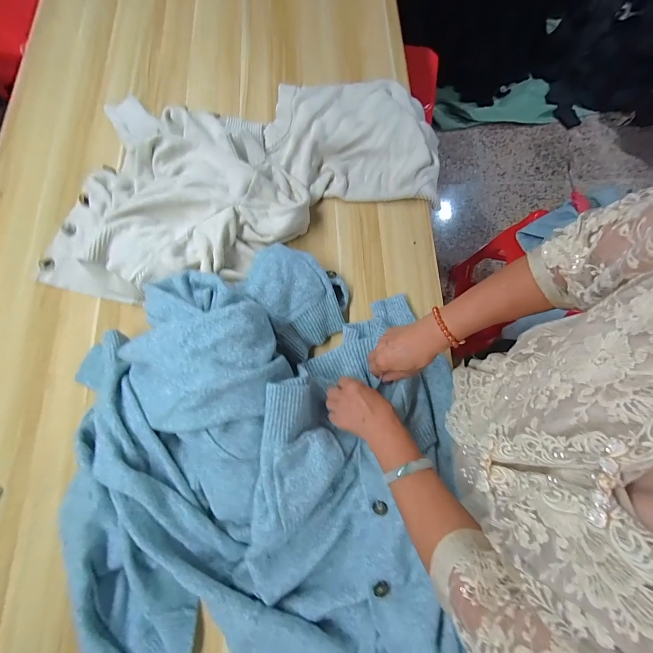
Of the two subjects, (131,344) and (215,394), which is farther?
(131,344)

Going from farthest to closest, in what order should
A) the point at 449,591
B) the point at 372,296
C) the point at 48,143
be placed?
the point at 48,143, the point at 372,296, the point at 449,591

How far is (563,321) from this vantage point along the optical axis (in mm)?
365

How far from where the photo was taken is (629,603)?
0.17 m

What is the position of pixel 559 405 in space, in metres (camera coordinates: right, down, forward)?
(0.182, 0.062, 0.244)

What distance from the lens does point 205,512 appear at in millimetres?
477

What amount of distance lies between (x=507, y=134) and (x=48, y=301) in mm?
1958

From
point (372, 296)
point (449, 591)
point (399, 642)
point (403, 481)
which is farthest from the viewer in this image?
point (372, 296)

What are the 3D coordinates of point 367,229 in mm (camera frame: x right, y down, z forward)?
(87, -206, 661)

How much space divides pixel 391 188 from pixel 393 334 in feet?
1.22

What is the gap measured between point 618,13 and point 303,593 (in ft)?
8.22

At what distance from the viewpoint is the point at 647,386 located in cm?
18.7

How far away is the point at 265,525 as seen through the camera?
42.1cm

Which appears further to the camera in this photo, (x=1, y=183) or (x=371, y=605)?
(x=1, y=183)

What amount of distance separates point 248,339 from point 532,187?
164.0cm

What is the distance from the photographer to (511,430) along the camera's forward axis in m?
0.29

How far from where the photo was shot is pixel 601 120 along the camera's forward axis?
153.6 centimetres

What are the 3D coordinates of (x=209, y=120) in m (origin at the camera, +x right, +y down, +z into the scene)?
(-0.266, -0.470, 0.711)

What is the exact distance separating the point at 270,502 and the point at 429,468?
215 millimetres

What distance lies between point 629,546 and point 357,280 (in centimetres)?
52.4

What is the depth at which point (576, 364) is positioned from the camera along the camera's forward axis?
0.24m

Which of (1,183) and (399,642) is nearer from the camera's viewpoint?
(399,642)

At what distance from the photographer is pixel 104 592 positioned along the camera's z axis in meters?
0.46
